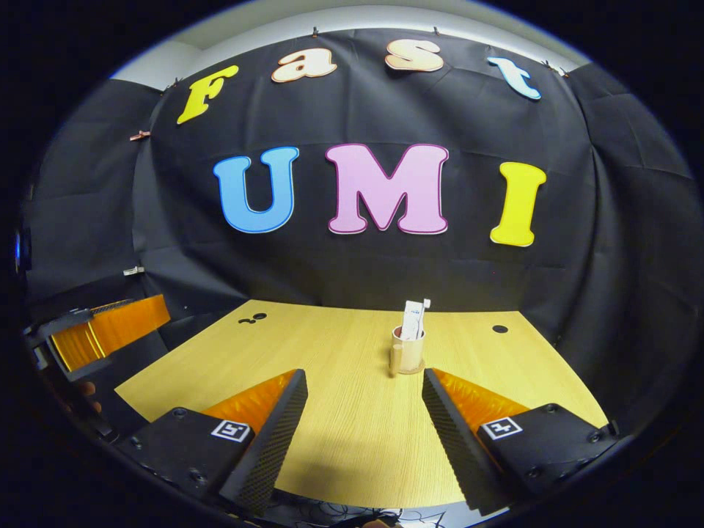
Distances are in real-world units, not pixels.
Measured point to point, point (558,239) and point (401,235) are 59.3 cm apart.
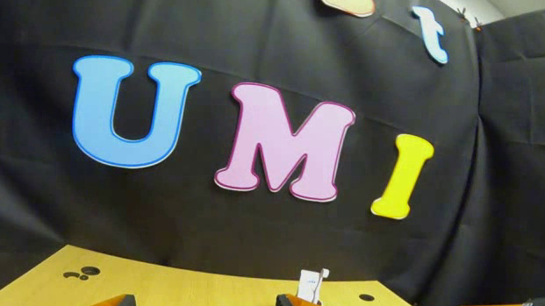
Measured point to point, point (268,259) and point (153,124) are 53.2 cm apart.
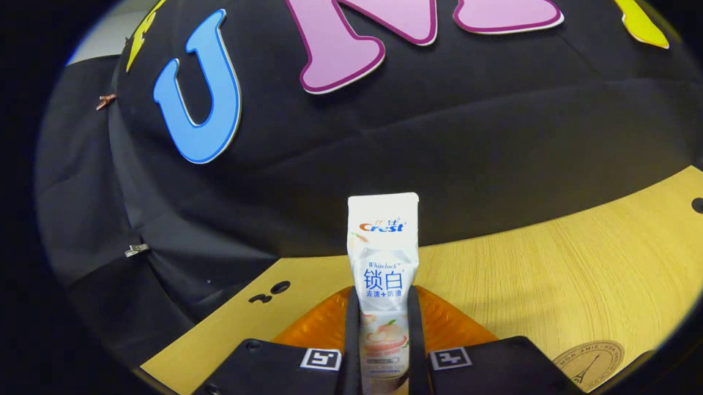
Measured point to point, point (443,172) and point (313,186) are 21.8 cm apart.
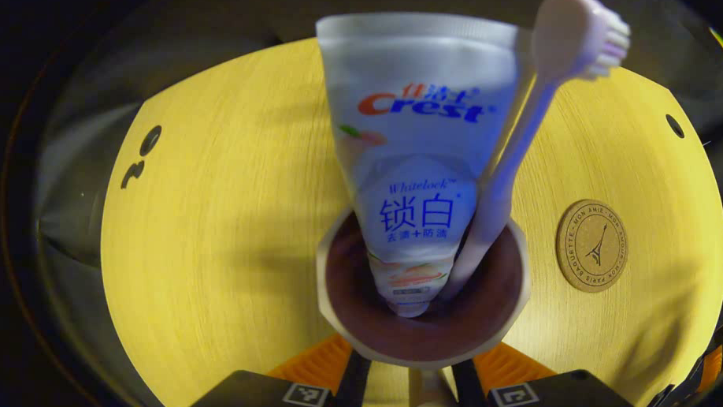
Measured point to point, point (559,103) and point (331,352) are 30.9 cm apart.
